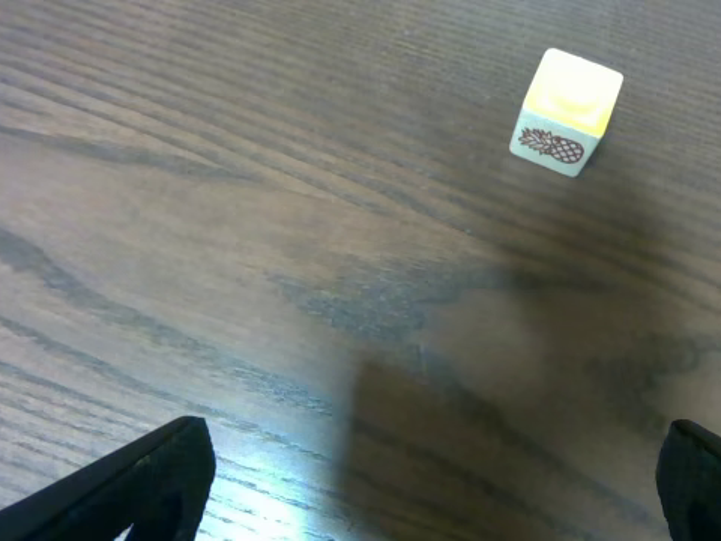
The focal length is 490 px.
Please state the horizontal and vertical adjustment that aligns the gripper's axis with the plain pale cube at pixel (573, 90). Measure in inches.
Go 2.0 inches to the right and 2.1 inches up.
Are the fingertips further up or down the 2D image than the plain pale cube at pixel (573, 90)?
In the 2D image, the fingertips appear further down.
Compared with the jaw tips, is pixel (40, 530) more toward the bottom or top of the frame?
Pixel (40, 530) is nearer the bottom of the frame than the jaw tips.
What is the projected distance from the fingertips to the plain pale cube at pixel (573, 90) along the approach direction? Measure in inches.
That'd be 4.4 inches.
